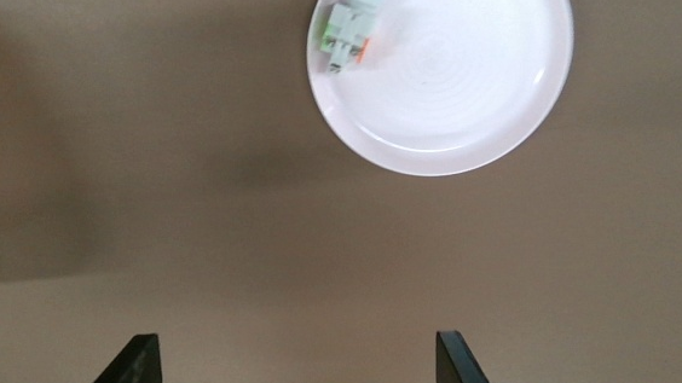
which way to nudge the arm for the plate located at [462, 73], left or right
right
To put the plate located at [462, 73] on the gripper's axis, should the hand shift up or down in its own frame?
up
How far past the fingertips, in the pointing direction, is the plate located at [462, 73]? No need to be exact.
approximately 20 cm
